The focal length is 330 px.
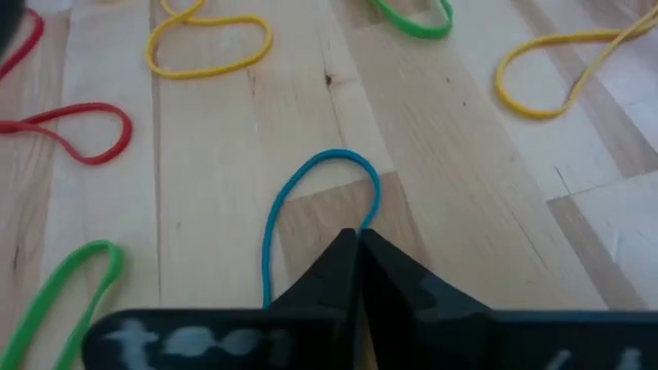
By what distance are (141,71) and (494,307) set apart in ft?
0.571

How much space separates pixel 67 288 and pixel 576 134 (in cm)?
18.5

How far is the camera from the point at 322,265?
0.257 ft

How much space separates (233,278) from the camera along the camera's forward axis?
0.108m

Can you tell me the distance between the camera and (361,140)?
0.126m

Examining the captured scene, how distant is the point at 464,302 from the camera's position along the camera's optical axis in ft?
0.200

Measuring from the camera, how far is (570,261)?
0.099m

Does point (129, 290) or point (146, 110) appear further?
point (146, 110)

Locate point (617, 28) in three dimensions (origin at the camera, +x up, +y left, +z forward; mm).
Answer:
(66, -117, 135)

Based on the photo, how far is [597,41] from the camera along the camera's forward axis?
0.438 ft

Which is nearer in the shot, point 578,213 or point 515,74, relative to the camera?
point 578,213

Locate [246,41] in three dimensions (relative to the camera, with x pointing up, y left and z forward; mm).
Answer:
(69, 40, 156)

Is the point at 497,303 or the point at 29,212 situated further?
the point at 29,212

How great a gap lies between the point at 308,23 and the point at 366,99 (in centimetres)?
5.4

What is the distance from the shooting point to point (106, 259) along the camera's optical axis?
11.6 centimetres

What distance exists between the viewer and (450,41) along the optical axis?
0.142 meters

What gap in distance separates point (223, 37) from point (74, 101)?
7.4 centimetres
